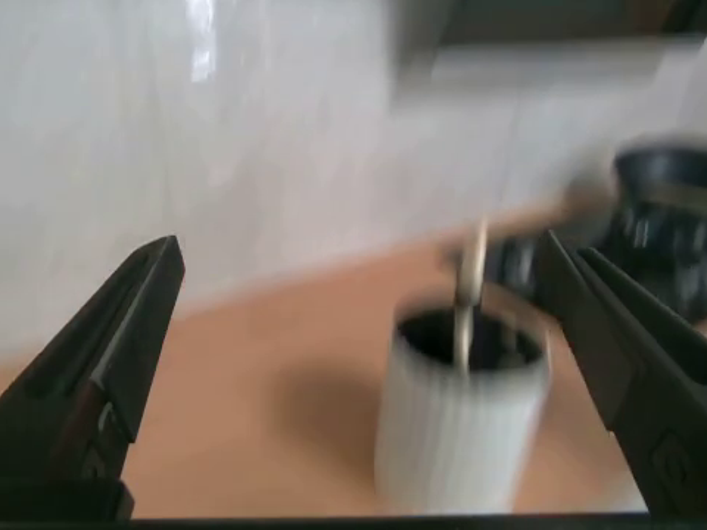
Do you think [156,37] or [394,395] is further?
[156,37]

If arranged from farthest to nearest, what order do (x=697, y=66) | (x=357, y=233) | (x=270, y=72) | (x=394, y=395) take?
(x=697, y=66), (x=357, y=233), (x=270, y=72), (x=394, y=395)

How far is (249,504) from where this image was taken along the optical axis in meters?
0.492

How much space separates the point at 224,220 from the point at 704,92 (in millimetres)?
1478

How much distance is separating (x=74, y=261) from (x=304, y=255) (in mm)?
402

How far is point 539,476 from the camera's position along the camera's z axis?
56.0cm

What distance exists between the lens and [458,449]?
438mm

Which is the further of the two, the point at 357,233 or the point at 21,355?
the point at 357,233

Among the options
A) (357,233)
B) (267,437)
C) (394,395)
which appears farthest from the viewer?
(357,233)

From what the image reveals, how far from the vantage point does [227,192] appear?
2.608 ft

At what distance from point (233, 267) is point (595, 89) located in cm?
98.1

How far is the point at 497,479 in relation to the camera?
0.472 meters

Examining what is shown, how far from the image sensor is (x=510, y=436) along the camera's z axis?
445 millimetres

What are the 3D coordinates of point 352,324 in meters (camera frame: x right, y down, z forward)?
(-0.001, 0.097, 0.783)

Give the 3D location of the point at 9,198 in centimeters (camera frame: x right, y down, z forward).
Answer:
(-45.9, -9.0, 60.8)

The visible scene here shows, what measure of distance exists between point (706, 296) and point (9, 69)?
3.704ft

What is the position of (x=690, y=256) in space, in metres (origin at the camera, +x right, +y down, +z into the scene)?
(0.660, -0.016, 0.965)

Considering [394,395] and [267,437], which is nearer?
[394,395]

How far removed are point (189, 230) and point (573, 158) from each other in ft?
3.327

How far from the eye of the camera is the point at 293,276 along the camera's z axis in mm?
909

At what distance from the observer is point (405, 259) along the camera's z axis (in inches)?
39.16

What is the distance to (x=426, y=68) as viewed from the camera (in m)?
0.795

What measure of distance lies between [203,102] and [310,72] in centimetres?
18.5
